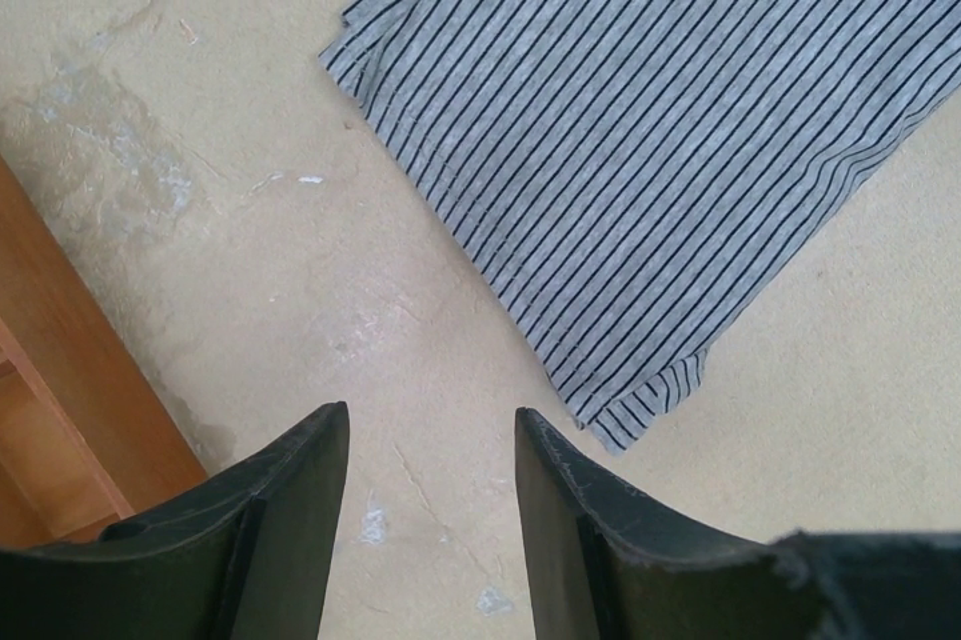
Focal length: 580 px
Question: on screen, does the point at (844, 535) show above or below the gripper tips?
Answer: Below

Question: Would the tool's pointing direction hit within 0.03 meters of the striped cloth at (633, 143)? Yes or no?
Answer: No

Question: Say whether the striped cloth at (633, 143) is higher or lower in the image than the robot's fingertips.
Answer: Higher

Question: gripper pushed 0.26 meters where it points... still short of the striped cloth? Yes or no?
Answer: No

